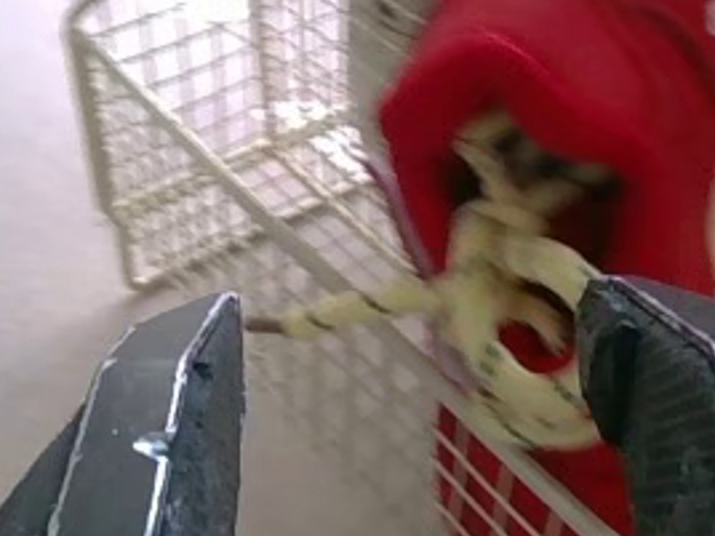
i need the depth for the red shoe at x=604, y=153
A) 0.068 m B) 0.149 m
B
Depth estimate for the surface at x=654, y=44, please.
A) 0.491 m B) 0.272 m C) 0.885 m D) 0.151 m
D
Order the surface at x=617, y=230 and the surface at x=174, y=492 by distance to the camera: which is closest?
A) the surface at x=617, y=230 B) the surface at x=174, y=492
B
